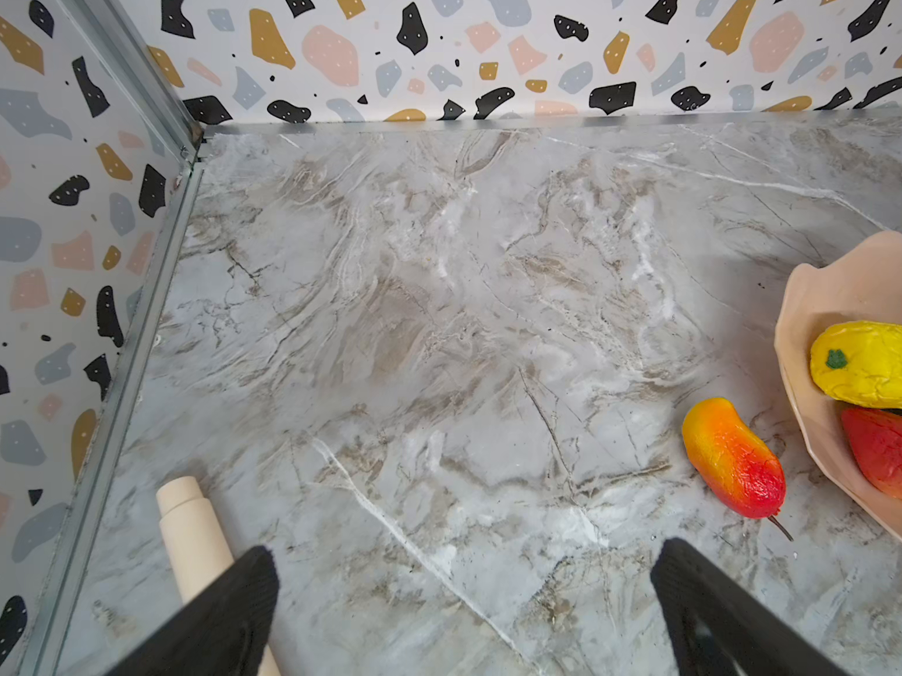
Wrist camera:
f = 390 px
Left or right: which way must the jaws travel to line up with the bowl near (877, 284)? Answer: From the hand's current position, the bowl near (877, 284) is to the right.
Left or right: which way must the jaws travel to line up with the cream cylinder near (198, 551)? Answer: From the hand's current position, the cream cylinder near (198, 551) is to the left.
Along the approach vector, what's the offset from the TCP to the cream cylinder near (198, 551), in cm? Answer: Measured along the approach axis, the fingertips are short of the cream cylinder near (198, 551) by 11.5 cm.
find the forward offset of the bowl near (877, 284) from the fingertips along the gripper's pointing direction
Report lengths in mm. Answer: Projected onto the approach axis, the distance from the fingertips to the bowl near (877, 284) comes to 253 mm.
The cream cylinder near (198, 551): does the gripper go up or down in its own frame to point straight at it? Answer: For pointing at the cream cylinder near (198, 551), the required vertical shift in the gripper's own frame is down.
